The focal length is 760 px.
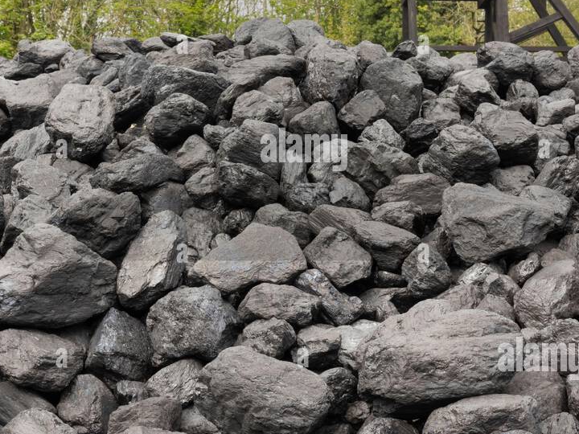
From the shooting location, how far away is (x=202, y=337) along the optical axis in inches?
220

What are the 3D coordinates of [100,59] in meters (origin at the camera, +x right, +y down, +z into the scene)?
(-2.47, -2.06, 9.90)

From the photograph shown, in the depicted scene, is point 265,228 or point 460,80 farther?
point 460,80

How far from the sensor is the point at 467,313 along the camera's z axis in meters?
4.92

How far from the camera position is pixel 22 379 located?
5.40 meters

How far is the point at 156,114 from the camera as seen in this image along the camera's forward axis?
747 cm

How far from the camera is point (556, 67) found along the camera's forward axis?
8993mm

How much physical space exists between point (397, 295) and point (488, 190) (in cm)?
125

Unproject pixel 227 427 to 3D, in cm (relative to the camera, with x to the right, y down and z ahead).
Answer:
(-38, 130, 473)

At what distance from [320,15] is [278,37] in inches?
565

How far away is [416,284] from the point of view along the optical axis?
5.95 metres

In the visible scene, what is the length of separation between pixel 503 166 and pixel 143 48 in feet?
17.0

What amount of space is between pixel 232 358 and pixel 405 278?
183cm

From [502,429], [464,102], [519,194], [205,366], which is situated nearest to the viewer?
[502,429]

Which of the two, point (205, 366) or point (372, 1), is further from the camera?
point (372, 1)

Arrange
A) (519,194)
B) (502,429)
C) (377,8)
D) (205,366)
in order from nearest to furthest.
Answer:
(502,429), (205,366), (519,194), (377,8)

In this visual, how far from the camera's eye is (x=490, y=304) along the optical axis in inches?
222

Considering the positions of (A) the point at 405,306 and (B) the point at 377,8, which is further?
(B) the point at 377,8

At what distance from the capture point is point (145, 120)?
7.65 metres

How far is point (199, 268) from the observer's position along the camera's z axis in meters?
5.96

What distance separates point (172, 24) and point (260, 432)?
1699 cm

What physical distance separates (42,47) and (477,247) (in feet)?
23.0

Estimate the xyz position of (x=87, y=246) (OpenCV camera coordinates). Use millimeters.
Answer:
(-1610, 232, 6089)
